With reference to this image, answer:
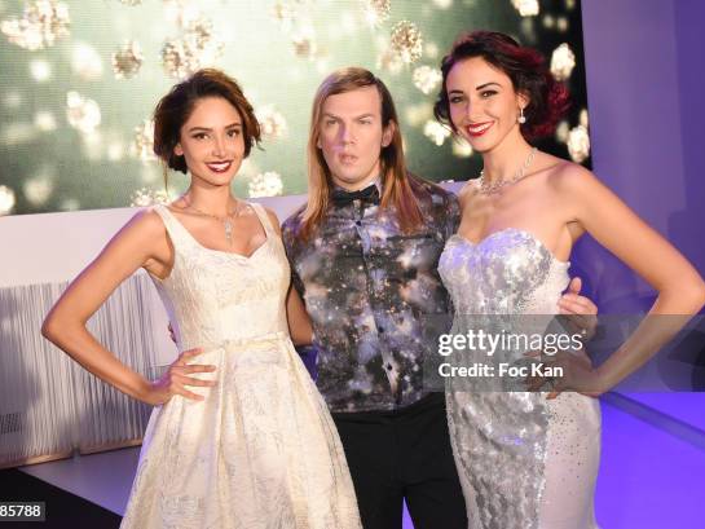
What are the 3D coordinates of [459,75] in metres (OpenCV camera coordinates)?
(0.28, -0.50, 2.41)

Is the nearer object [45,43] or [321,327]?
[321,327]

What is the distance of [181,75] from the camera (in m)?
5.63

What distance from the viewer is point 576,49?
21.3 ft

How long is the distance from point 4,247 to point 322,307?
323 cm

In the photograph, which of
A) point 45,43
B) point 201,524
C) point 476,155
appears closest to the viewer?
point 201,524

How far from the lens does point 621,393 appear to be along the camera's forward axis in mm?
5681

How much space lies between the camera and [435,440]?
7.79 feet

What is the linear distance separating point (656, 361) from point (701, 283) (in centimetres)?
359

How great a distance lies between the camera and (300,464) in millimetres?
2246

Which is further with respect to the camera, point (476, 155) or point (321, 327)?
point (476, 155)

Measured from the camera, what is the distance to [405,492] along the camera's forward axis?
2.39 meters

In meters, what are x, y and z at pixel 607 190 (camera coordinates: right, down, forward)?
(0.62, -0.18, 2.20)

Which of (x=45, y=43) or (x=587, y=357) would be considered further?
(x=45, y=43)

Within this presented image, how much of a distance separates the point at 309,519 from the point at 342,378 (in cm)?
37

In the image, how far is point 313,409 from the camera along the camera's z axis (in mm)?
2314

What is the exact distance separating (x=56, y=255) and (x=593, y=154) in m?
3.73

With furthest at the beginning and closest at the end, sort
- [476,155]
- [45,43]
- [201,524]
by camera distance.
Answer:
[476,155] > [45,43] > [201,524]

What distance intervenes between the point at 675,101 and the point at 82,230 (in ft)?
13.6

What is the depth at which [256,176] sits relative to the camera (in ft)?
19.1

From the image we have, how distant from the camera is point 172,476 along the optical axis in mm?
2211

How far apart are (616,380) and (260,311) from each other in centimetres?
92

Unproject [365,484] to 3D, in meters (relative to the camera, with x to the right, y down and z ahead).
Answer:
(0.03, 0.56, 2.33)
